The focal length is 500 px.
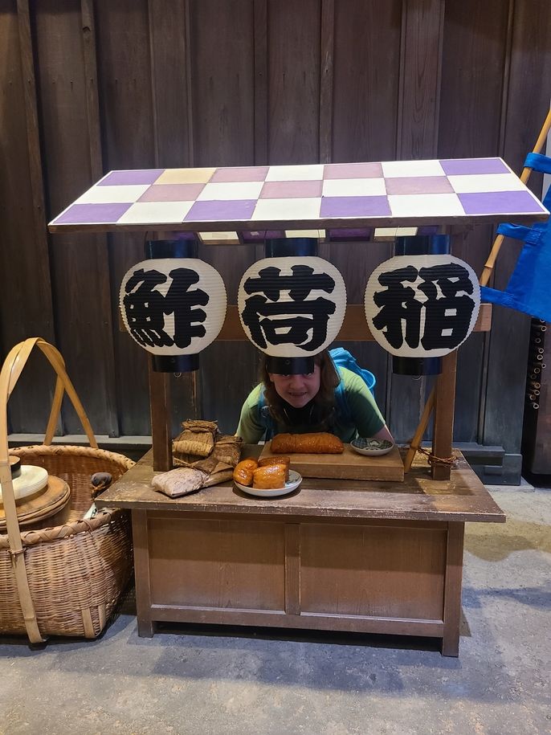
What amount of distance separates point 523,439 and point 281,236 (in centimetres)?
364

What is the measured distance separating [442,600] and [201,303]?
1.80 m

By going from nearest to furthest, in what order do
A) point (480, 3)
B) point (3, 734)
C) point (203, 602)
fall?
point (3, 734) < point (203, 602) < point (480, 3)

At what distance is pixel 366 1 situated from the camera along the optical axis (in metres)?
4.09

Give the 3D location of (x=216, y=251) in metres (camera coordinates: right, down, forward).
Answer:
(-0.53, -1.05, 4.51)

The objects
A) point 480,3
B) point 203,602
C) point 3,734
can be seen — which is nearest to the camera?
point 3,734

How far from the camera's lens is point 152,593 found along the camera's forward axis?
2568mm

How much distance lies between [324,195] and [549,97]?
315 cm

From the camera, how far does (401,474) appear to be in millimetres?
2527

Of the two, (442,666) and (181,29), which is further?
(181,29)

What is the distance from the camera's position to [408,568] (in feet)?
7.84

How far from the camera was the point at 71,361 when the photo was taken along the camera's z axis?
15.6ft

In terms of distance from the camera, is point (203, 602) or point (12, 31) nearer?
point (203, 602)

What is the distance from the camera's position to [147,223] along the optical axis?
2.08m

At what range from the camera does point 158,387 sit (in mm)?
2660

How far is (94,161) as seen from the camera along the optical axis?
14.3 ft

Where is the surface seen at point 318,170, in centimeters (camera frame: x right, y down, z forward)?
(22, -100, 253)

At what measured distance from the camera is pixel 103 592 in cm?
249

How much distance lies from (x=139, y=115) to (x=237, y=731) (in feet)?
14.7

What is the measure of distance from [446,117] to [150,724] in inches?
184

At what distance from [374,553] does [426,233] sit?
174 cm

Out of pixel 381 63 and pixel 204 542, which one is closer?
pixel 204 542

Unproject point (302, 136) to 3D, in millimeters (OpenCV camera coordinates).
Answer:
(231, -1983, 4277)
